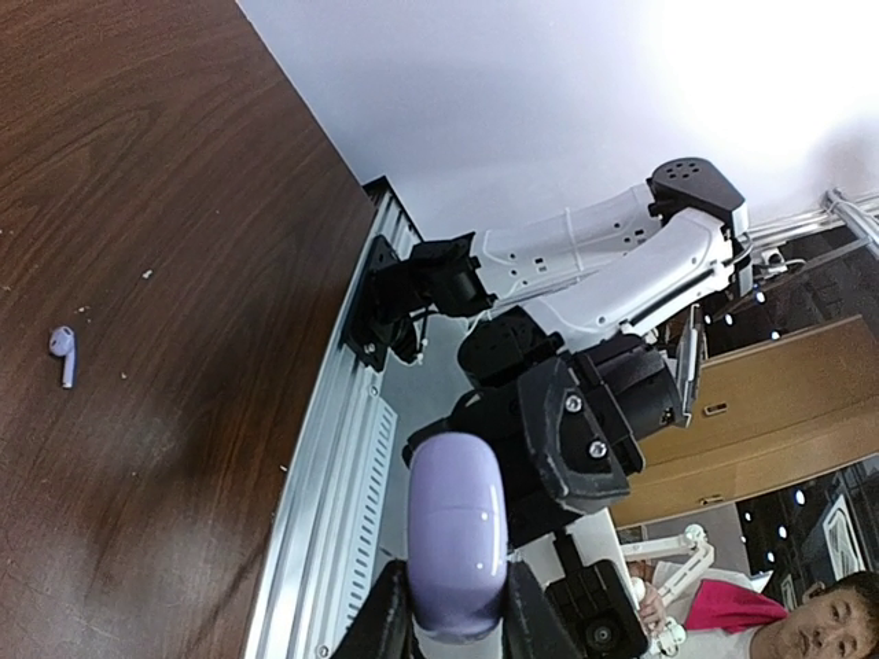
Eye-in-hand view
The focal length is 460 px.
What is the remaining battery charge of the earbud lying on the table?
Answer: The photo cannot show that.
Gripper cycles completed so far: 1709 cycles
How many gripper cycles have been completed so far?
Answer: A total of 1709 cycles have been completed.
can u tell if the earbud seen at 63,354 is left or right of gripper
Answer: Left.
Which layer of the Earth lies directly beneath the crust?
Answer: The mantle.
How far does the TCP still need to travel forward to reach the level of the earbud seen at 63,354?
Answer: That'd be 11.4 cm.
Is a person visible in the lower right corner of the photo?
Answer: Yes, a person is visible there.
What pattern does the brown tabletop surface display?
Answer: A dark wood grain.
